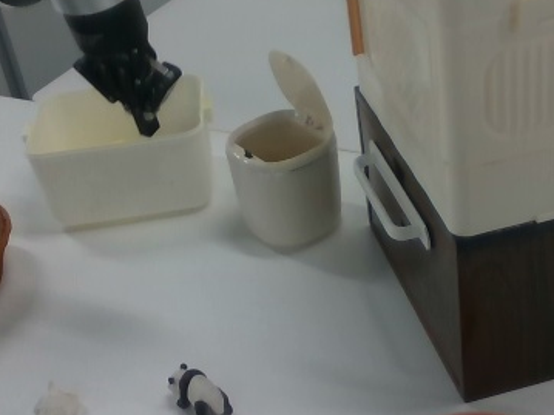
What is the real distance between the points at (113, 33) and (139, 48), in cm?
3.5
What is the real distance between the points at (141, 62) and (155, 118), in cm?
9.0
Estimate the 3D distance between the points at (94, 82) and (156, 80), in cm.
8.8
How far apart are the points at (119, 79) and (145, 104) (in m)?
0.038
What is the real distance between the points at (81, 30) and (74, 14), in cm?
1.7
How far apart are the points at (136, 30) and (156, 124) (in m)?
0.133
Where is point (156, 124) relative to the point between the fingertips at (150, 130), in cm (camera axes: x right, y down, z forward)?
0.9, -0.6, -1.4
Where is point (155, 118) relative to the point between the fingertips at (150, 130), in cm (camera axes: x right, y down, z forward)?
0.9, -1.2, -2.2
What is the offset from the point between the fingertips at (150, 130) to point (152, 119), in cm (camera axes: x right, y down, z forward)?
0.6, -1.0, -2.6
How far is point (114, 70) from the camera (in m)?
0.971
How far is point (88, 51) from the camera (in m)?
0.924
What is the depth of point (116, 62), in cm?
96.1
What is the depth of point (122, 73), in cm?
95.4
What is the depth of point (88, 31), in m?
0.904
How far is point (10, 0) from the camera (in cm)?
77.7
